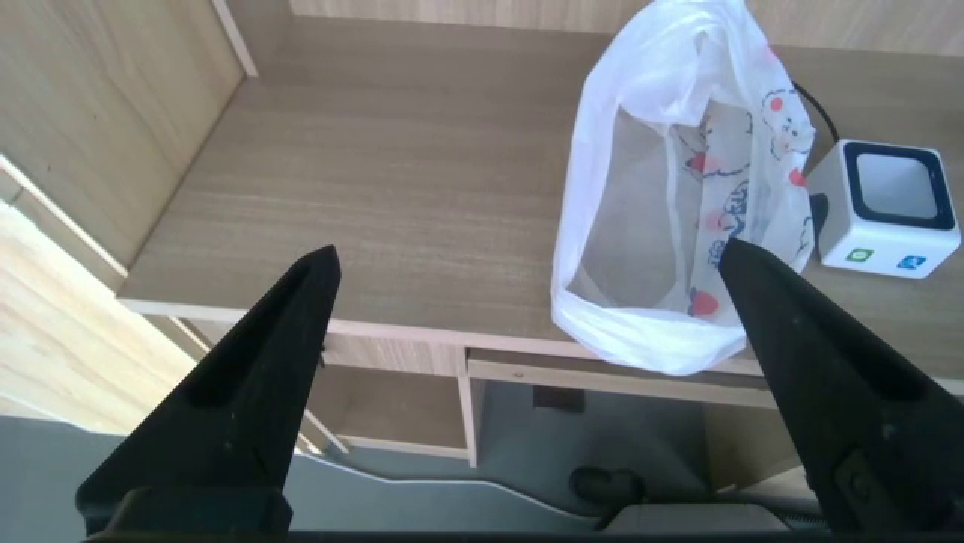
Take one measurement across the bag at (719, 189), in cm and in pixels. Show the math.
Physical span ≈ 19.3 cm
Edge pixels: (568, 166), (808, 203)
Apparent span = √((808 − 568)² + (203 − 166)²) = 243 px
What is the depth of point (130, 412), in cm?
85.4
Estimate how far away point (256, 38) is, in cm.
59.0
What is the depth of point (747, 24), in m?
0.44
